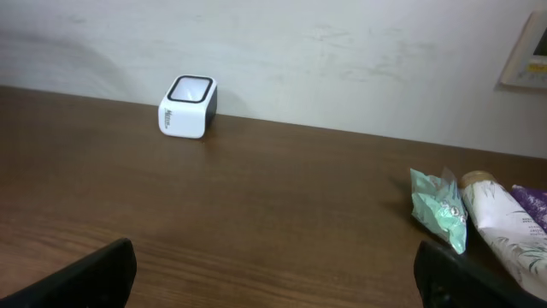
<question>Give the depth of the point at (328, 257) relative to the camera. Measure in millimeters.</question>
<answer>311mm</answer>
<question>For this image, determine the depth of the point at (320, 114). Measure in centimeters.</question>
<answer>61.2cm</answer>
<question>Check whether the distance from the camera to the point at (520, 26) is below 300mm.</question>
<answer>no</answer>
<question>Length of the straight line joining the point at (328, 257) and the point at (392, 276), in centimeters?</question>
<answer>6.9cm</answer>
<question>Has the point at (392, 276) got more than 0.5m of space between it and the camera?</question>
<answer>no</answer>
